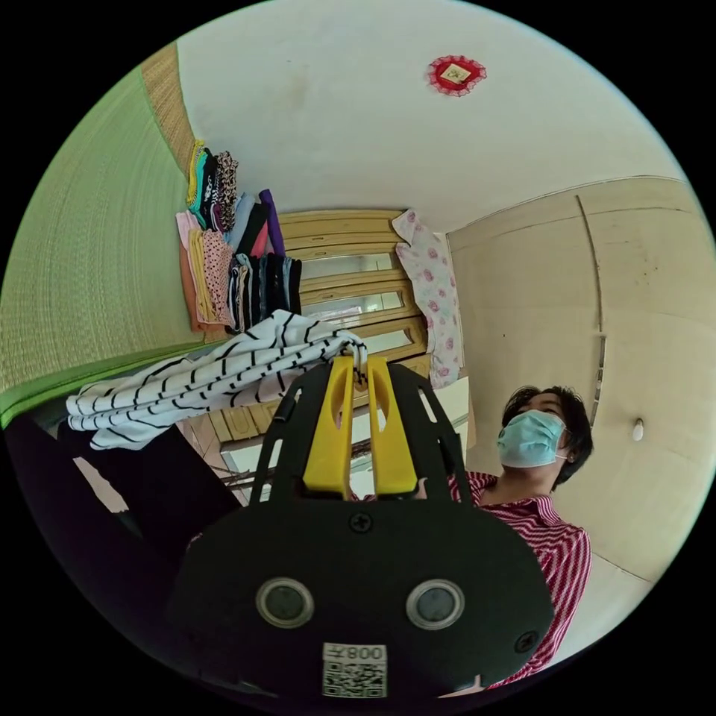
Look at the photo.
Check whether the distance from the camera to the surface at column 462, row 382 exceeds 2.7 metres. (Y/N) N
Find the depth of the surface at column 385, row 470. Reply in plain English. I'd say 0.07 metres.
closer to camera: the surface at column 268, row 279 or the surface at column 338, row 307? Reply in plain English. I'd say the surface at column 268, row 279.
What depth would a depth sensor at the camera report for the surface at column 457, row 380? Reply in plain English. The depth is 2.05 metres.
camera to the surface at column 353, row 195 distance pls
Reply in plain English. The depth is 1.31 metres.
